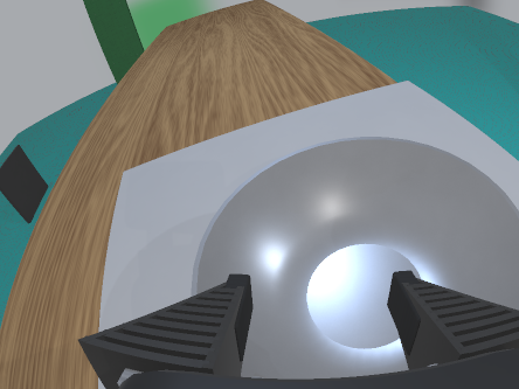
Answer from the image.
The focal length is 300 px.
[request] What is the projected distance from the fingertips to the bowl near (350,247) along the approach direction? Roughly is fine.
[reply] 8 centimeters.
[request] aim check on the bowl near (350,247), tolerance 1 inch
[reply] Nope.
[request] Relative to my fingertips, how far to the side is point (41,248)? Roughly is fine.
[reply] Left 30 centimeters.
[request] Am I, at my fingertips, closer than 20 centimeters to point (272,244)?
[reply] Yep.
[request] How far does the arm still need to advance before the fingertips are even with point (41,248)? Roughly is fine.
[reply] 13 centimeters.
